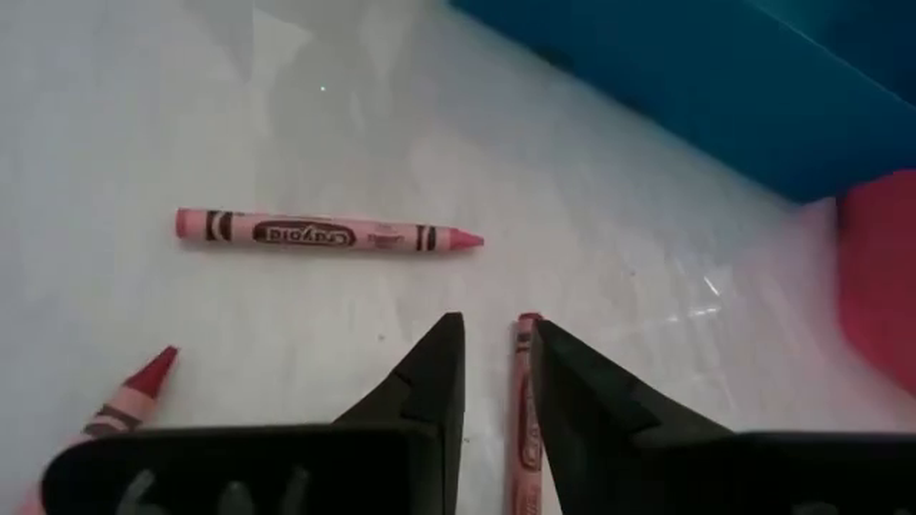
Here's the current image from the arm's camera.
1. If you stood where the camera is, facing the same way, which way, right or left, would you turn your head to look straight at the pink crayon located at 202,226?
Left
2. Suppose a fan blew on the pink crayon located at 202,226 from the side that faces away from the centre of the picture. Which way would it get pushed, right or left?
Right
